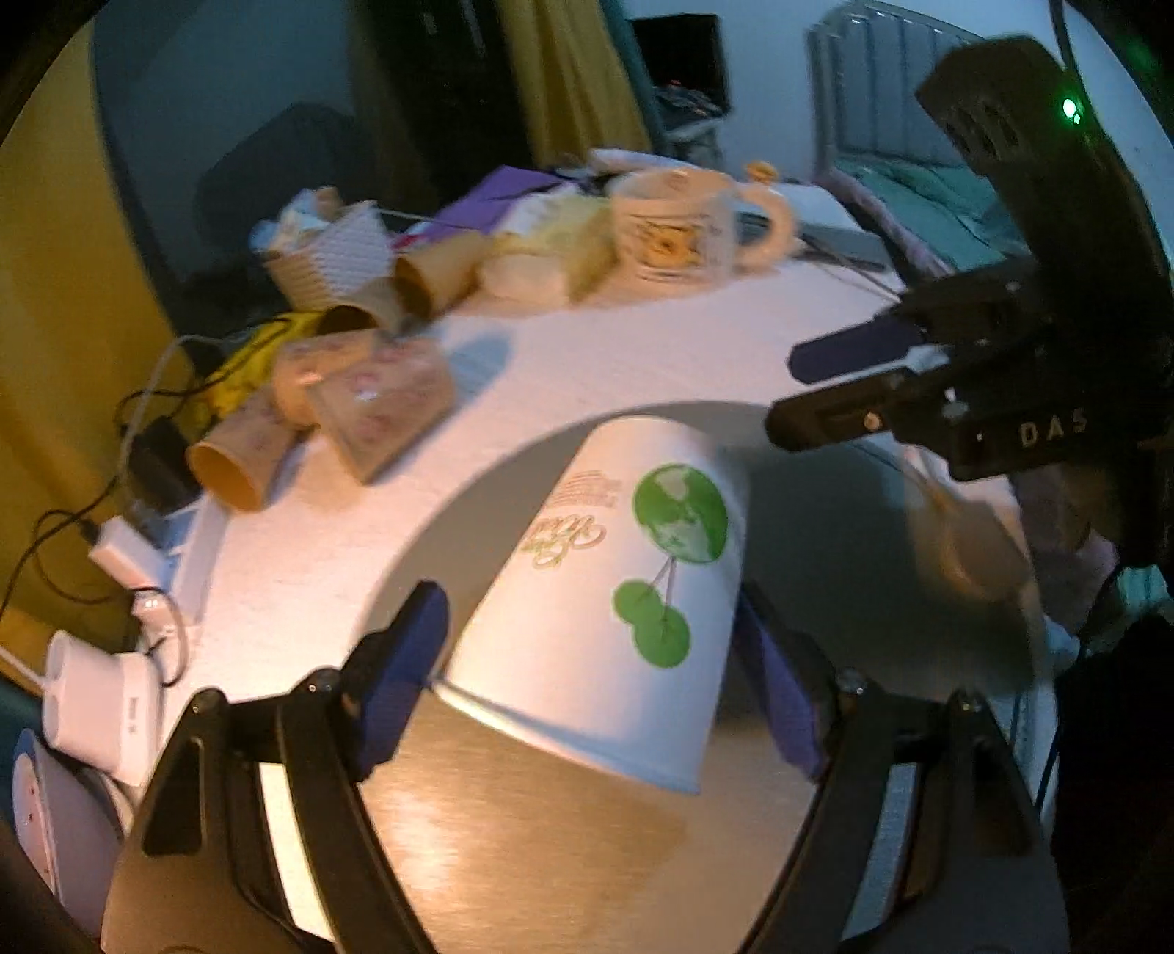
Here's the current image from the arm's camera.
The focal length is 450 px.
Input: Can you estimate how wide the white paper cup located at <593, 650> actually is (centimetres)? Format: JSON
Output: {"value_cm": 4.9}
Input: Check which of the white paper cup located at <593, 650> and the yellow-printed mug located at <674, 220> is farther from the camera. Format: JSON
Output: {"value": "yellow-printed mug"}
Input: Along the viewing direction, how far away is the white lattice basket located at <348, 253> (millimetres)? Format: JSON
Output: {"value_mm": 344}
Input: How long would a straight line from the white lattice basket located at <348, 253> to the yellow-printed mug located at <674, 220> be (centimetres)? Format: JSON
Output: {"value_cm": 29.6}
